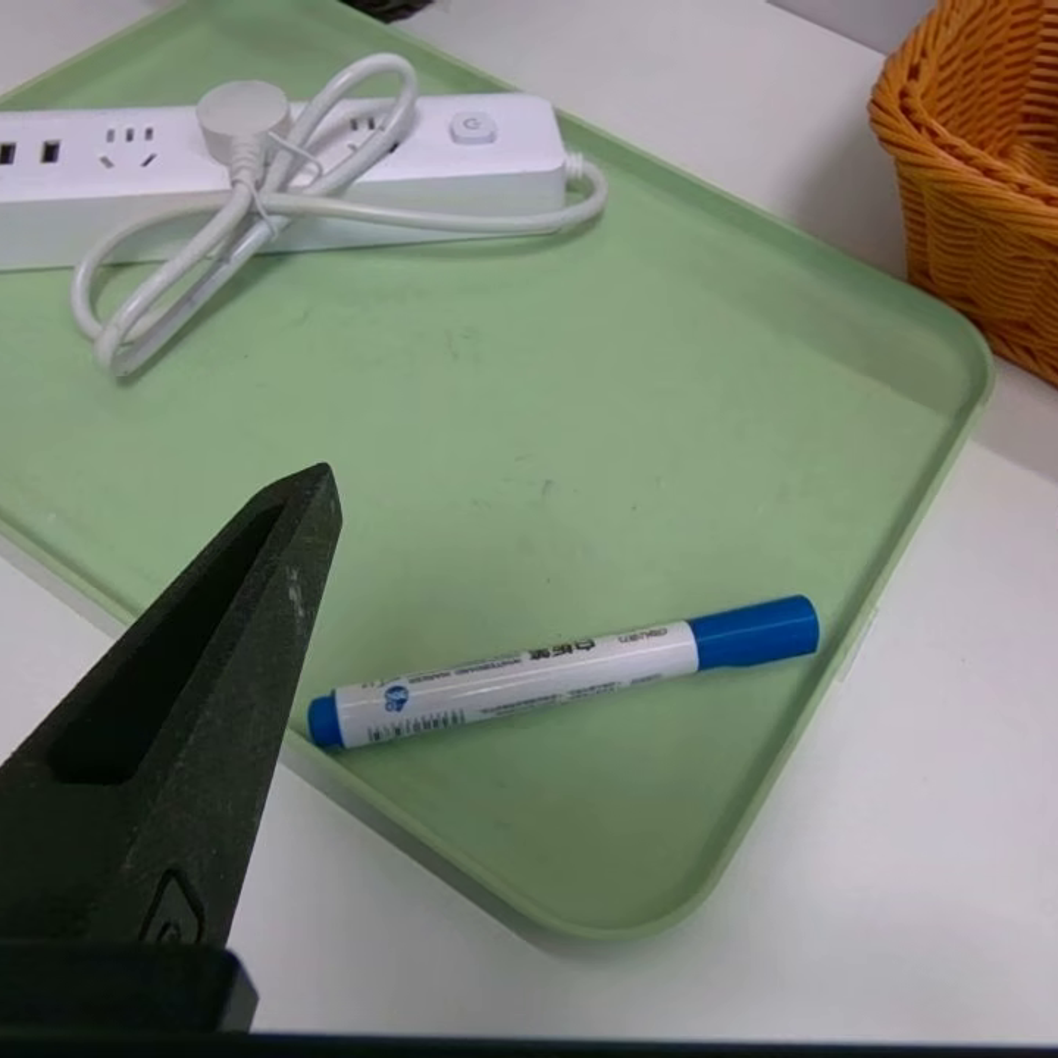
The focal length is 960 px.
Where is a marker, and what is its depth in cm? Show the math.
Position in the image: (382, 710)
Opposite edges: (309, 726), (818, 622)
Span in the image = √((818 - 309)² + (726 - 622)²) = 520 px
Actual span ≈ 14.4 cm
Distance from the camera = focal length × actual span / span in the image = 960 × 14.4 / 520 = 26.6 cm
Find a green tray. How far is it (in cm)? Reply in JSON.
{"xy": [631, 413], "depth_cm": 33.3}
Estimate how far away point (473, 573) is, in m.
0.294
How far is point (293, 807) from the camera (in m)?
0.253
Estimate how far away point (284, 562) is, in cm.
10.0
